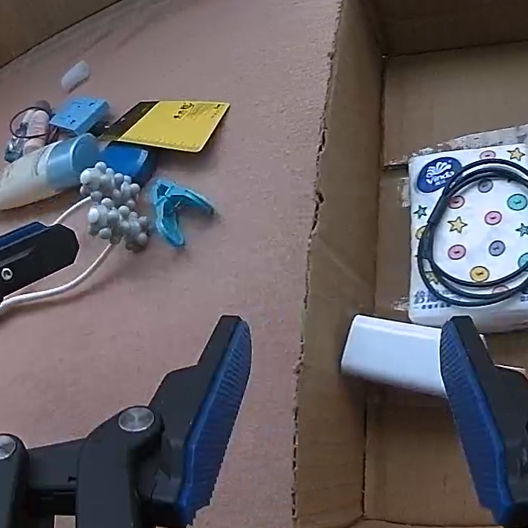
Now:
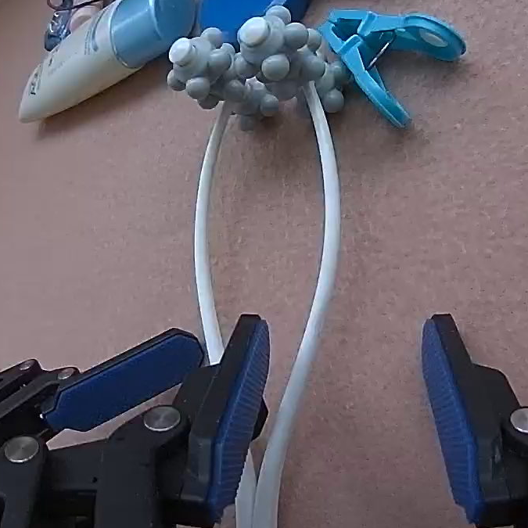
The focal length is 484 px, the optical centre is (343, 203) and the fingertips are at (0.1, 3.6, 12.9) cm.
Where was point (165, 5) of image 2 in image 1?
[79, 155]
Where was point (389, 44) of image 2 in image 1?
[180, 202]
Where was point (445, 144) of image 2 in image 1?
[196, 258]
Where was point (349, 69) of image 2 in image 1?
[153, 219]
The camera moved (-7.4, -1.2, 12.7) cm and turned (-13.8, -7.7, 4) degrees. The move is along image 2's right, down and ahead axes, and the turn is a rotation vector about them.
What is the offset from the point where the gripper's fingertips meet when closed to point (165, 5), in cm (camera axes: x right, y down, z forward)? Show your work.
In image 1: (79, 155)
Lens distortion: too large to triangulate
Depth ≈ 18.5 cm
Right of the camera ≈ -7.6 cm
Down from the camera ≈ -8.5 cm
From the fingertips = (right, down, depth) - fingertips = (-7.6, -8.5, 18.5) - (0.1, 3.6, 12.9) = (-7.7, -12.1, 5.6) cm
Would the fingertips close on that exact spot? no
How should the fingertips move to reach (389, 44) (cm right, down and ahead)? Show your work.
In image 1: (180, 202)
Lens distortion: too large to triangulate
Depth ≈ 14.4 cm
Right of the camera ≈ 1.4 cm
Down from the camera ≈ -5.0 cm
From the fingertips = (right, down, depth) - fingertips = (1.4, -5.0, 14.4) - (0.1, 3.6, 12.9) = (1.3, -8.6, 1.5) cm
Would the fingertips close on that exact spot? no
